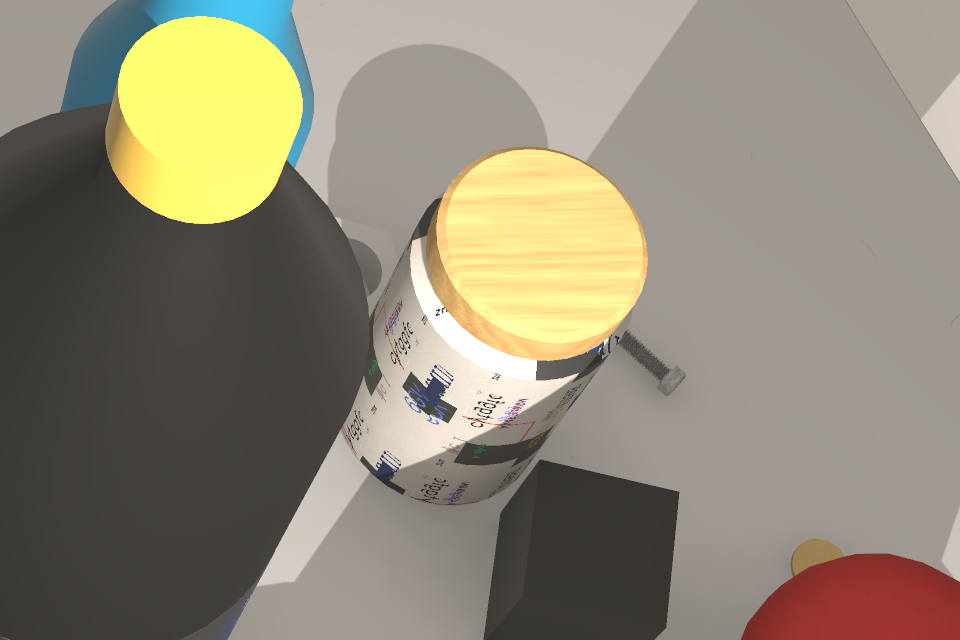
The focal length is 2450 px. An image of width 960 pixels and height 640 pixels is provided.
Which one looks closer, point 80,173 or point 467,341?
point 80,173

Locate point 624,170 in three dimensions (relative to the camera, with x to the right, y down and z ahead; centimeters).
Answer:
(4.6, -4.8, 78.8)

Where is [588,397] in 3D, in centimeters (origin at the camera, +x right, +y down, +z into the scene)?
(3.3, 2.4, 74.8)

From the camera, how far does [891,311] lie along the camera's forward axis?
2.596 ft

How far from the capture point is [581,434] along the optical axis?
742mm

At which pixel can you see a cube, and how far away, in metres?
(582, 558), 0.678 metres

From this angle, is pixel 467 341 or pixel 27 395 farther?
pixel 467 341

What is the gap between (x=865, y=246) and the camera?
80.0 cm

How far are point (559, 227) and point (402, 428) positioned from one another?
3.26 inches

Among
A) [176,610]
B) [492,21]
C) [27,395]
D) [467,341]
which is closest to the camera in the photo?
[27,395]

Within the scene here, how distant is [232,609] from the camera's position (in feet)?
1.729

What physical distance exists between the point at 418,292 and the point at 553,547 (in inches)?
3.47

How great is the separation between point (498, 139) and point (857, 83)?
13.2cm

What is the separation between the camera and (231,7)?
0.538 metres

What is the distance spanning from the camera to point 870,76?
83.0cm

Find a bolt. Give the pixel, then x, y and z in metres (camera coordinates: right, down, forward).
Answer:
(653, 364), at (0.053, 0.014, 0.752)

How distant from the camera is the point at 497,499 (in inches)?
28.55

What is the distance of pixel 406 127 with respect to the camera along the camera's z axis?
77.3cm

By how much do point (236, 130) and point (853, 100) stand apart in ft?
1.518
